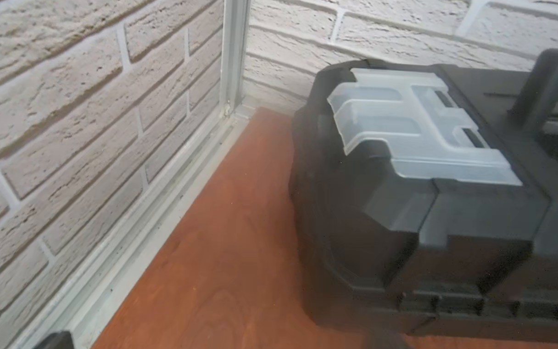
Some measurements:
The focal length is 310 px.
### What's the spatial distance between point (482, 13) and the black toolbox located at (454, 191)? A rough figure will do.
about 308 millimetres

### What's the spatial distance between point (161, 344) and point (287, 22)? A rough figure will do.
about 440 millimetres

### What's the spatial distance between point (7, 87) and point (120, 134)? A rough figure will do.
about 142 millimetres

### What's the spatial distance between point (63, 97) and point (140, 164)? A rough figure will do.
about 166 millimetres

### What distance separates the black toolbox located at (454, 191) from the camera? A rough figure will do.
about 215 millimetres

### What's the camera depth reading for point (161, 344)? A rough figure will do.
about 286 millimetres

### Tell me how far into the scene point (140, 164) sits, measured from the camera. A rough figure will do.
about 381 millimetres

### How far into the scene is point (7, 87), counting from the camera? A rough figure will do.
about 175 millimetres

